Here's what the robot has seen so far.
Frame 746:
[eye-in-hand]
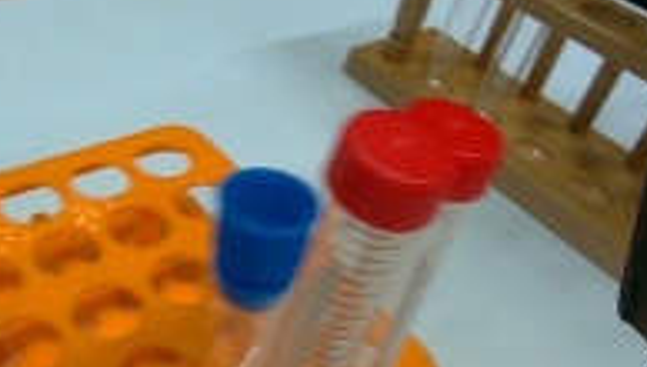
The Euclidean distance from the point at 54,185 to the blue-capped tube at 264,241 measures 11.7 centimeters.
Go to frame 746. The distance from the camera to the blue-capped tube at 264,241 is 11.2 centimeters.
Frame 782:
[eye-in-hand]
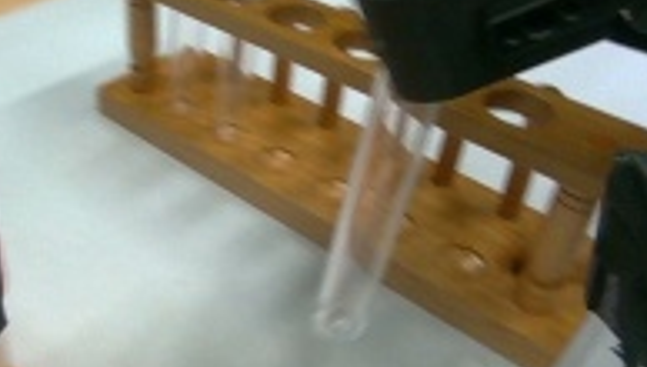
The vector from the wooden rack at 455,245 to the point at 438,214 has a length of 1.7 centimeters.
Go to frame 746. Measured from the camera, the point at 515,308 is 28.4 centimeters away.
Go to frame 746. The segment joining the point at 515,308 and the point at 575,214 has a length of 5.7 centimeters.
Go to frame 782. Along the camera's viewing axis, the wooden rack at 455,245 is 29.5 centimeters out.
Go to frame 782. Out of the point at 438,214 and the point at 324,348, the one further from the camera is the point at 438,214.
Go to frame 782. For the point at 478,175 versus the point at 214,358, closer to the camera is the point at 214,358.
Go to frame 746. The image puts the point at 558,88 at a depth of 42.5 centimeters.
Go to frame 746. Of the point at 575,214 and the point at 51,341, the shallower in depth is the point at 51,341.
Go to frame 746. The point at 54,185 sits 20.5 centimeters from the camera.
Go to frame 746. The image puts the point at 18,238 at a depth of 18.6 centimeters.
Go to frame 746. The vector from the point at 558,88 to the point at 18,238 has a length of 32.7 centimeters.
